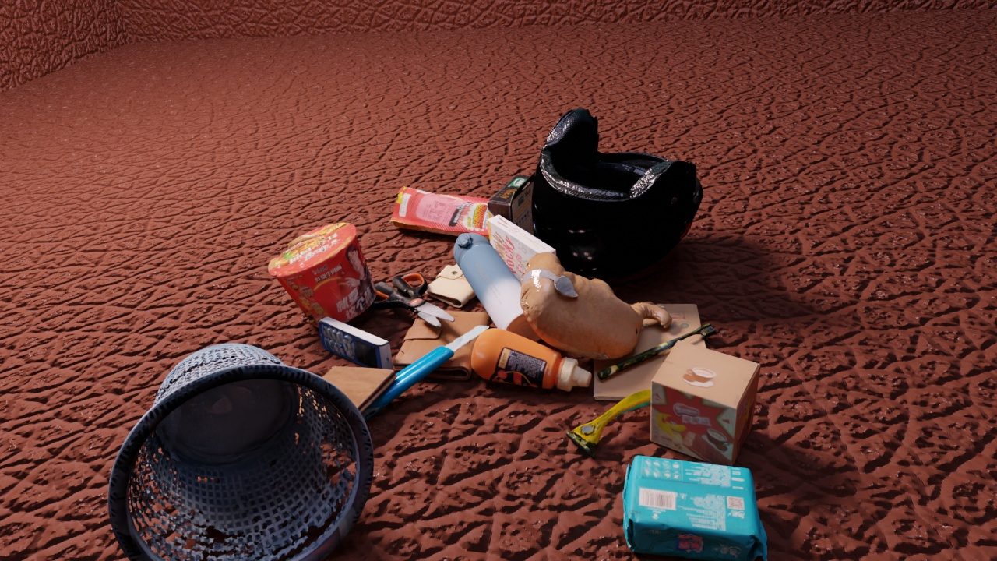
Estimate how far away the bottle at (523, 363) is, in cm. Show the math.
Opposite edges: (472, 349), (591, 380)
Real size across the view: about 15.4 cm
Size in pixels = sqrt((591 - 472)^2 + (380 - 349)^2) = 123 px
Focal length: about 710 px
Depth = focal length * real size / size in pixels = 710 * 15.4 / 123 = 88.9 cm
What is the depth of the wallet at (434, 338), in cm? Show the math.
Opposite edges: (395, 367), (488, 316)
Real size across the view: about 14.5 cm
Size in pixels = sqrt((488 - 395)^2 + (367 - 316)^2) = 106 px
Depth = focal length * real size / size in pixels = 710 * 14.5 / 106 = 97.1 cm
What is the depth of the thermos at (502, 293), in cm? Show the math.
Opposite edges: (465, 232), (534, 341)
Real size across the view: about 18.4 cm
Size in pixels = sqrt((534 - 465)^2 + (341 - 232)^2) = 129 px
Depth = focal length * real size / size in pixels = 710 * 18.4 / 129 = 101.3 cm
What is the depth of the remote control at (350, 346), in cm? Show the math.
Opposite edges: (318, 330), (391, 360)
Real size across the view: about 10.7 cm
Size in pixels = sqrt((391 - 318)^2 + (360 - 330)^2) = 79 px
Depth = focal length * real size / size in pixels = 710 * 10.7 / 79 = 96.2 cm
